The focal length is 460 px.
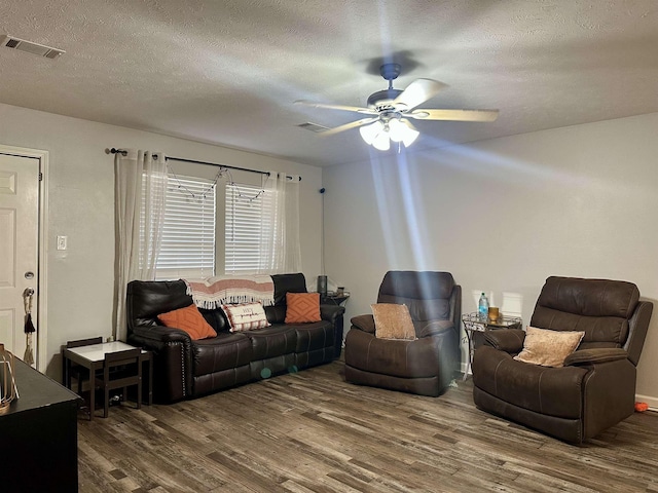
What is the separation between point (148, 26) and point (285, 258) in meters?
3.73

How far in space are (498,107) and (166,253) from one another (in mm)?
3489

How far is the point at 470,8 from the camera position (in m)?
2.24

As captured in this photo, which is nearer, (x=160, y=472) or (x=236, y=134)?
(x=160, y=472)

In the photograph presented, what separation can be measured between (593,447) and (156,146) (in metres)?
4.56

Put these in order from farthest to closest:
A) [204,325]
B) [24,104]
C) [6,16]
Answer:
[204,325], [24,104], [6,16]

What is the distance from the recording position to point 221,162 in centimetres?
535

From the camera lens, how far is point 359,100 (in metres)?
3.63

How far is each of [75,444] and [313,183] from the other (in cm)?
523

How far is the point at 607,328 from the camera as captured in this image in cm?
365

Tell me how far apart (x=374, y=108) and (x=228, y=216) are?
2.95 meters

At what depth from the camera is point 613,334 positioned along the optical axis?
11.8 ft

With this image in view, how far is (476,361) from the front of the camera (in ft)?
12.4

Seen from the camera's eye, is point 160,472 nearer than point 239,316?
Yes

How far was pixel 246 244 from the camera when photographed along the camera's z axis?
562 cm

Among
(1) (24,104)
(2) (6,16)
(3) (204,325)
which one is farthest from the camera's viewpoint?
(3) (204,325)

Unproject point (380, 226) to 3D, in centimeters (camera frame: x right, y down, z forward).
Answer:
(66, -25, 588)

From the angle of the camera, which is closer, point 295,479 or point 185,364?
point 295,479

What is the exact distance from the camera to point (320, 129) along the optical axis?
4.53 meters

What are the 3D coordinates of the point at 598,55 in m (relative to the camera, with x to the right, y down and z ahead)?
(1.62, -1.14, 2.77)

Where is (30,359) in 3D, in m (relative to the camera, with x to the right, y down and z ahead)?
(-2.49, 0.95, 3.87)

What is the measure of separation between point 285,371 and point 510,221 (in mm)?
2807

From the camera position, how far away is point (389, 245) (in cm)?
580
